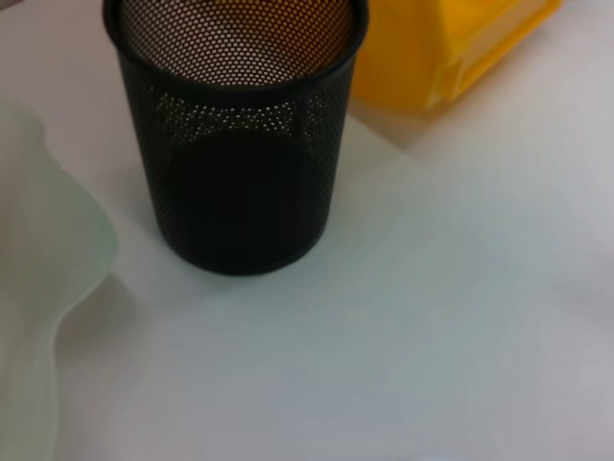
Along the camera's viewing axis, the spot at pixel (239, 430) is 21.4 centimeters out.
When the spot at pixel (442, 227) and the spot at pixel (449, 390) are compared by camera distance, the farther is the spot at pixel (442, 227).
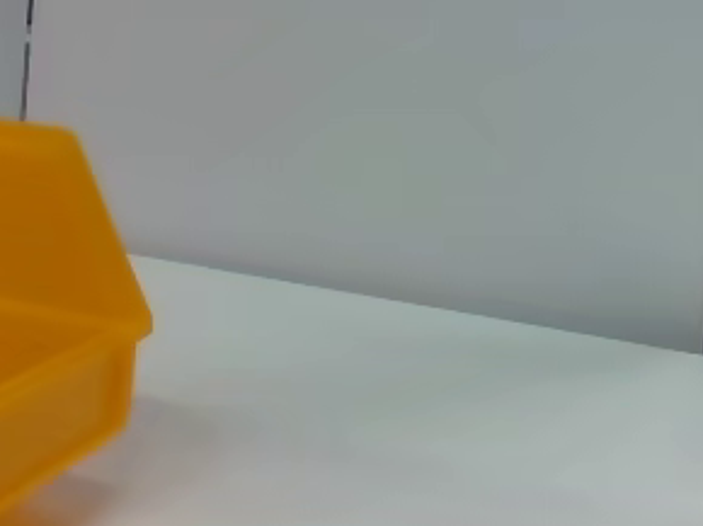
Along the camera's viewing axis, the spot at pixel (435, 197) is 80.8 centimeters out.
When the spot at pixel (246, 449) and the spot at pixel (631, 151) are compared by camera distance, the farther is the spot at pixel (631, 151).
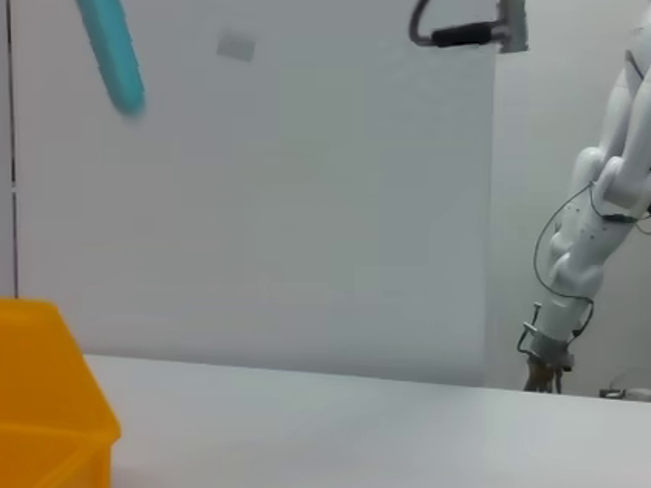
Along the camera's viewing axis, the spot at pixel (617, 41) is 240.3 centimeters out.
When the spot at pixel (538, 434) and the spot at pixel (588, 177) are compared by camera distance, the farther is the spot at pixel (588, 177).
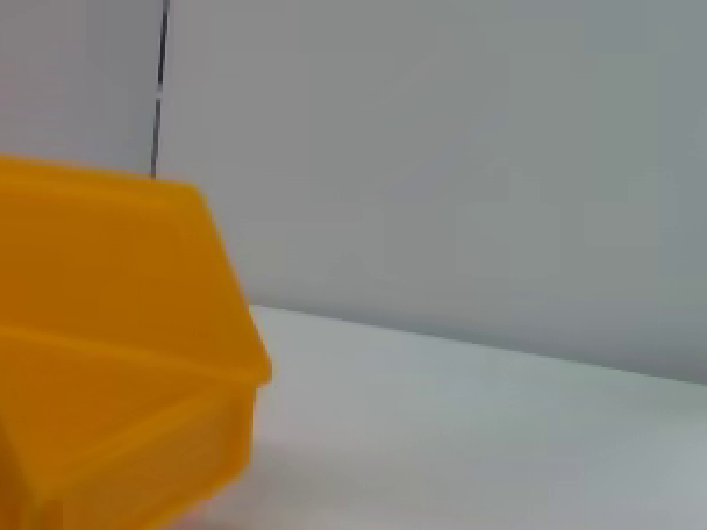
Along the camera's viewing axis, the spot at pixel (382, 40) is 82.1 centimeters out.
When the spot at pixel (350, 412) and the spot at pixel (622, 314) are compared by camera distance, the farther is the spot at pixel (622, 314).
